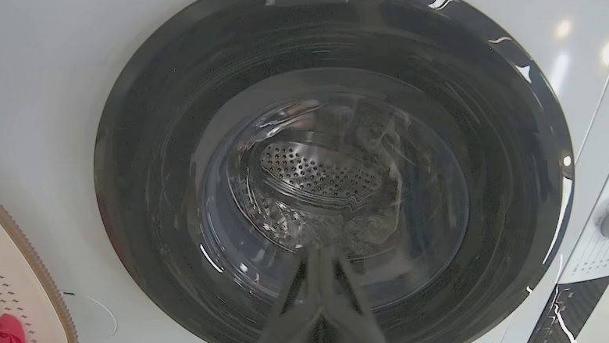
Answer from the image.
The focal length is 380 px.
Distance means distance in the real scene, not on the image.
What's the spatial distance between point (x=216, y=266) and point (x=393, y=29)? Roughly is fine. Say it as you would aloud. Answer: thirty-six centimetres
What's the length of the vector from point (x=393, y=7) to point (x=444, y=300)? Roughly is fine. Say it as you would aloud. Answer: thirty-four centimetres
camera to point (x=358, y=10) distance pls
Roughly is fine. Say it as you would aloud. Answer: thirty-five centimetres
